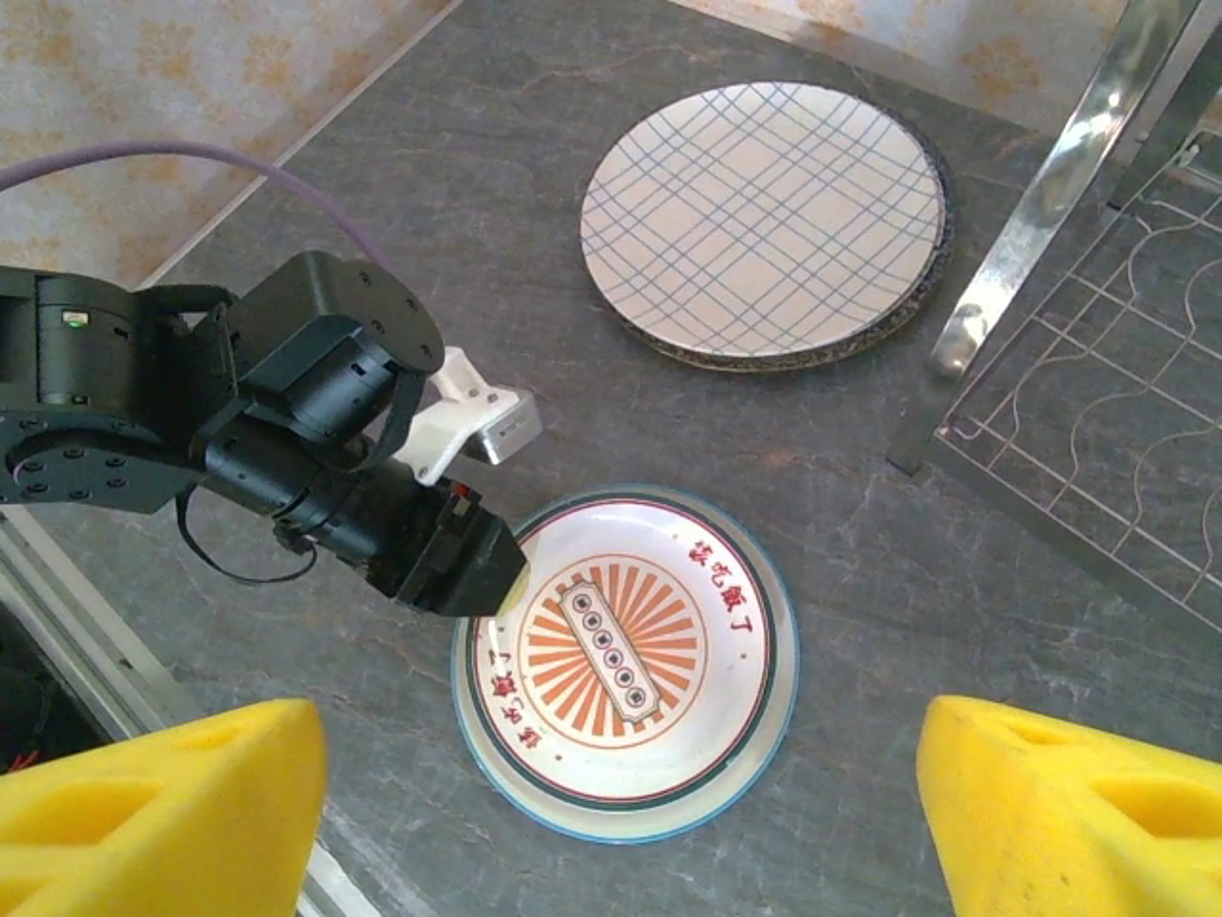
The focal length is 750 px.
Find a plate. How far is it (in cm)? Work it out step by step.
Position in the image: (625, 696)
Edge pixels: (534, 816), (728, 518)
Span in the image = sqrt((728 - 534)^2 + (816 - 518)^2) = 356 px
Real span ≈ 20.2 cm
Distance from the camera = focal length * real span / span in the image = 750 * 20.2 / 356 = 42.6 cm
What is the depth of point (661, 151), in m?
0.581
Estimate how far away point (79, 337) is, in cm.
26.4
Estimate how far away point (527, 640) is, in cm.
44.9
